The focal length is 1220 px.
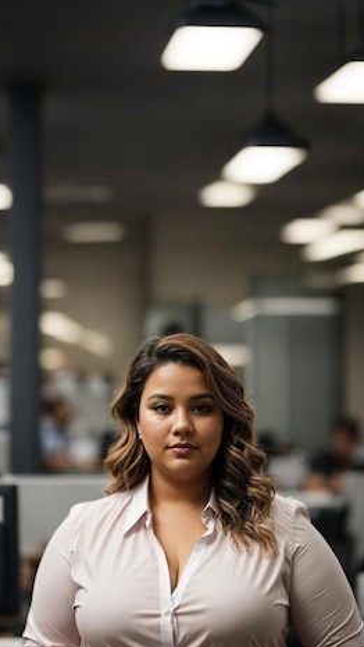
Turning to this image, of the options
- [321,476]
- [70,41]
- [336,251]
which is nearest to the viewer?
[70,41]

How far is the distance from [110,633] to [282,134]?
488cm

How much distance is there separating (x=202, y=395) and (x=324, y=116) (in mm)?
6687

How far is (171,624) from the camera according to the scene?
7.43 ft

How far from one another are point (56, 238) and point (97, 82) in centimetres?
767

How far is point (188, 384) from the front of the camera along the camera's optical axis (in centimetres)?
239

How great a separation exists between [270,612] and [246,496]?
25 centimetres

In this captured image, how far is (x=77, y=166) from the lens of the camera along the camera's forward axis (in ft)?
35.4

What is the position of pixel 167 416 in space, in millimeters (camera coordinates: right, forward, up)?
(-28, 2372, -181)

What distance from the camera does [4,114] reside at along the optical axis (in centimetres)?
847

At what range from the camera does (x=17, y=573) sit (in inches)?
155

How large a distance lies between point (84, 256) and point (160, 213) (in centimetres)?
227

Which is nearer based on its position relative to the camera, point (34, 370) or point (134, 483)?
point (134, 483)

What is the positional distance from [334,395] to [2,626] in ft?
36.2

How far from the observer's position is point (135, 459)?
8.22ft

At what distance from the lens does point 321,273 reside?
15.3 meters

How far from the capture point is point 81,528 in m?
2.45

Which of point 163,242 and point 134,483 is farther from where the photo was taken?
point 163,242

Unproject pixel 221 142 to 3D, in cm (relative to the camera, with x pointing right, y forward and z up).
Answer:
(32, 988, 145)

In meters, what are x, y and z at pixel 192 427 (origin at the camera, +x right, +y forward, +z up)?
(0.02, 2.36, -0.20)

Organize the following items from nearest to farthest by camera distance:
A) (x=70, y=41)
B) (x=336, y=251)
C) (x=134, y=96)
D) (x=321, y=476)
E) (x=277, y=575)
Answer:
(x=277, y=575)
(x=70, y=41)
(x=134, y=96)
(x=321, y=476)
(x=336, y=251)

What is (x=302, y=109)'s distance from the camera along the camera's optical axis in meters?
8.68
